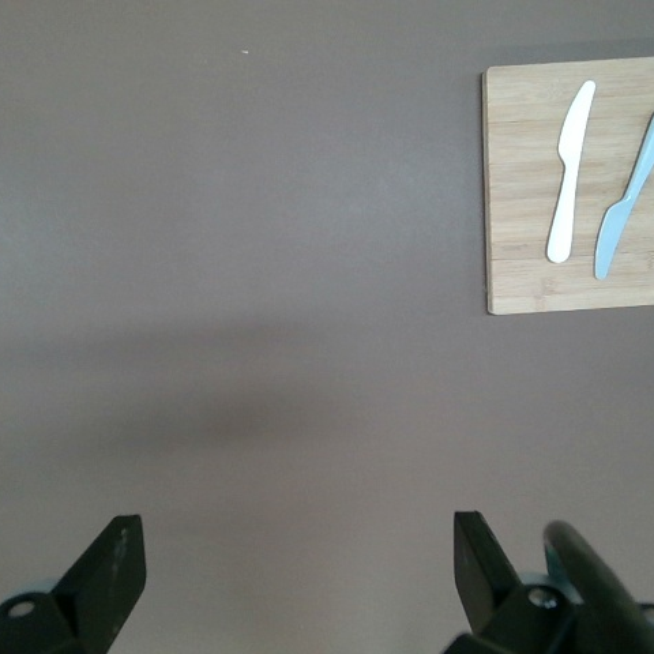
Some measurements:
<question>How far away from the fingertips is the wooden cutting board at (x=521, y=273)? In cm, please. Answer in a sentence.</question>
<answer>Distance is 42.6 cm.</answer>
